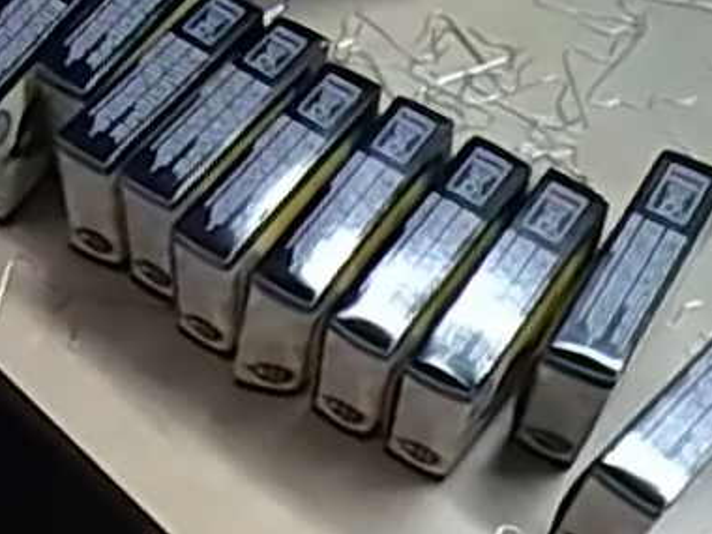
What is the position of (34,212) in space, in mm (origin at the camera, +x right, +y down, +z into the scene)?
(-101, -18, 391)

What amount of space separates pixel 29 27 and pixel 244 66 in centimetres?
6.4

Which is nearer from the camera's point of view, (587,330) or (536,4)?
(587,330)

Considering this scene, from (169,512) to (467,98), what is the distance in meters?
0.176

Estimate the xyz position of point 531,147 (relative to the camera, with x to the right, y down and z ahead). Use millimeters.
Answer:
(55, -39, 426)

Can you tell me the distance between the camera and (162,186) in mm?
340

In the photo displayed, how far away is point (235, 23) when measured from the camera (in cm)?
36.9

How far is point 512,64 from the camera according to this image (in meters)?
0.443

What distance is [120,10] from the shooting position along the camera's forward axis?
367mm

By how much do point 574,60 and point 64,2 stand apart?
0.176m

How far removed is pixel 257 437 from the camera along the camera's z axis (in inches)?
14.34

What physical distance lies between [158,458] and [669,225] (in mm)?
151

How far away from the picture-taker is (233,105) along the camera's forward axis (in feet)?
1.157

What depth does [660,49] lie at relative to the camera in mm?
451

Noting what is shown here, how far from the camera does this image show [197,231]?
33.3 cm

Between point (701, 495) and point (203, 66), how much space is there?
184mm

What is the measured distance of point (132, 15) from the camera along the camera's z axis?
1.202ft

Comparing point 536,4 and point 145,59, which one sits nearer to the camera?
point 145,59

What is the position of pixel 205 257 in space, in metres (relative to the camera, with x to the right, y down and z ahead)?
(-0.040, -0.003, 0.335)

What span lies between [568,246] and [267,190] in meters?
0.079
